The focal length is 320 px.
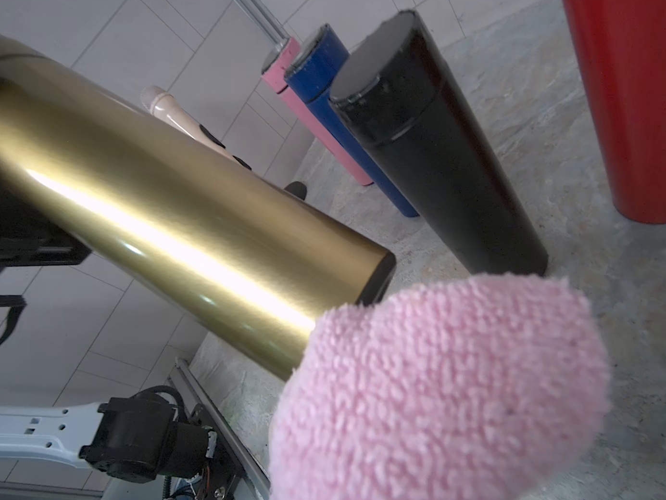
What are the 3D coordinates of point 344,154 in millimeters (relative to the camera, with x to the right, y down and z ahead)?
(20, -142, 526)

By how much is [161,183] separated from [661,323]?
1.003 feet

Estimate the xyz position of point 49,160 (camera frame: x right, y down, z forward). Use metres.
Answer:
(-0.103, -0.030, 0.127)

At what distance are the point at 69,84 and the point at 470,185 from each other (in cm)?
21.0

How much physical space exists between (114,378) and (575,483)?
0.822 meters

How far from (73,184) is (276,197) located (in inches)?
2.88

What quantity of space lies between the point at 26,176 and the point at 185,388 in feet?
2.117

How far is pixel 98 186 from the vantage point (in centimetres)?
12.1

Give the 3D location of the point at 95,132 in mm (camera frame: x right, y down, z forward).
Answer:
(-87, -41, 128)

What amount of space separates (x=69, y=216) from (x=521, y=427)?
0.154m

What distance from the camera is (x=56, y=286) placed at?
2.163ft

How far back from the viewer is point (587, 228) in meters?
0.268

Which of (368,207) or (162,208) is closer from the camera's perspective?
(162,208)

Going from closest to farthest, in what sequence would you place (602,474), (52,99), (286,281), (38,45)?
(286,281), (52,99), (602,474), (38,45)

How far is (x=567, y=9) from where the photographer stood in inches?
6.50

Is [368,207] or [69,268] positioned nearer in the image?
[368,207]

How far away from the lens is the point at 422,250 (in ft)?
1.294

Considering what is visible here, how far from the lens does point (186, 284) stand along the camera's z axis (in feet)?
0.362

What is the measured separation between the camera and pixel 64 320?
67.0 cm

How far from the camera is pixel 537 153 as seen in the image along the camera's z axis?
342mm

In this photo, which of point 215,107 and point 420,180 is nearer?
point 420,180

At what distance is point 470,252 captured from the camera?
0.835ft

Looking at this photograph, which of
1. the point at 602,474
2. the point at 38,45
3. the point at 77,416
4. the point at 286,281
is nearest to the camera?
the point at 286,281
